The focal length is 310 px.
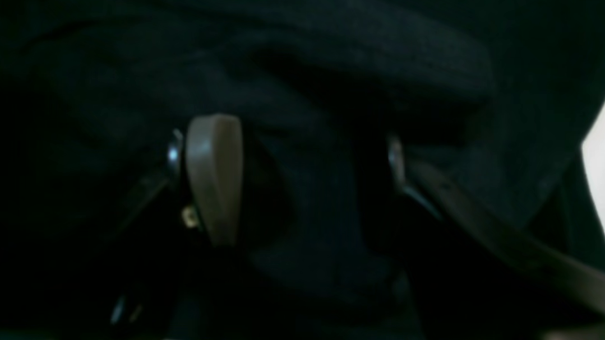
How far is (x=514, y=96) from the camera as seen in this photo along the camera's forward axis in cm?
12.3

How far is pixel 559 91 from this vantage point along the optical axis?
12.2cm

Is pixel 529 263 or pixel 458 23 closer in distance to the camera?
pixel 529 263

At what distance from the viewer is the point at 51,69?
11.1cm

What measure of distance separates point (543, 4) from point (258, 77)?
0.381 ft

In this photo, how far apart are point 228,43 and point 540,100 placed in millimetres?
124

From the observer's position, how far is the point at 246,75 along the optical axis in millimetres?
114

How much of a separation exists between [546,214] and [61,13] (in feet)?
0.660

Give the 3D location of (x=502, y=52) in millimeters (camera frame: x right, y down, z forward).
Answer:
(79, -47, 122)

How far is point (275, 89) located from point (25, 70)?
9.3 cm

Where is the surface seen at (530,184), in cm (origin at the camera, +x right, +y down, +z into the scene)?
(8.8, 0.5, 12.1)

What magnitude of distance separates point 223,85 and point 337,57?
0.143 feet

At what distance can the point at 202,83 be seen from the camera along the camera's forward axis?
0.115 m

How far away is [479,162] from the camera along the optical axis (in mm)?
121

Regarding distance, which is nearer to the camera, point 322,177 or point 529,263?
point 529,263

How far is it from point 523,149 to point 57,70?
182 mm

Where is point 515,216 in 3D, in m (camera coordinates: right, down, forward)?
(0.082, 0.018, 0.121)

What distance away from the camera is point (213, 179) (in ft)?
0.266

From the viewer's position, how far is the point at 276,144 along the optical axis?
11.5 centimetres

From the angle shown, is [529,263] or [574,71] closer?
[529,263]

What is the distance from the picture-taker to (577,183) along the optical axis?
0.123 meters
